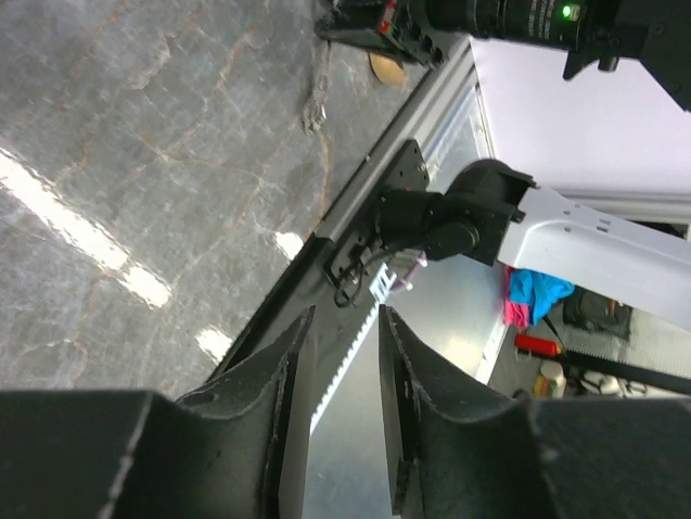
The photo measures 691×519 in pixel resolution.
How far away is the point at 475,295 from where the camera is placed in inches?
29.18

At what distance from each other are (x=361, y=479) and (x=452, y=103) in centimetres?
49.9

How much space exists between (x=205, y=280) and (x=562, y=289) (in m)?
0.776

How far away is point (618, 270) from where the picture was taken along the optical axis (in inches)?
12.91

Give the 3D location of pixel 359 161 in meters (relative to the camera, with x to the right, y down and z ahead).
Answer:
(0.014, -0.099, 0.431)

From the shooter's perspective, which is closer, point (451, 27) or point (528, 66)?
point (451, 27)

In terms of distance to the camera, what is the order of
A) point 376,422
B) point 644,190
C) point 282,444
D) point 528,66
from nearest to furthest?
1. point 282,444
2. point 376,422
3. point 528,66
4. point 644,190

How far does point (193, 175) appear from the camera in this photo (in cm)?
28.8

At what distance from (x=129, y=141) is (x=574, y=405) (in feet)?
0.903

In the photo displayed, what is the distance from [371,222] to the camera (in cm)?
44.1

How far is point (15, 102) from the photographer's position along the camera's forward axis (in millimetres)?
208

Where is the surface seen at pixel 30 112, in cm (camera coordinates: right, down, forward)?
(-15.7, -7.4, 21.3)

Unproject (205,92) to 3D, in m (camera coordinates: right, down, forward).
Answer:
(-0.094, -0.112, 0.286)

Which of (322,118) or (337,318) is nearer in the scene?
(322,118)

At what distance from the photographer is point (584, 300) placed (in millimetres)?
3482

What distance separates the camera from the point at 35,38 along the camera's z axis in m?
0.210

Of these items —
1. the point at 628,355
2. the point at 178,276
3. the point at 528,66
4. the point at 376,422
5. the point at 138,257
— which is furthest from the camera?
the point at 628,355

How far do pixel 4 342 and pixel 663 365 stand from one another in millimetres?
4251

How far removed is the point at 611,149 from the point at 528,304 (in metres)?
0.367

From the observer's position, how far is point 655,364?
337.8 cm

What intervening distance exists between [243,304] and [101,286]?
0.110 meters

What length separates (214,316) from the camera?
1.043ft

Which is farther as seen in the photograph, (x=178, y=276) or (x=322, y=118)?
(x=322, y=118)
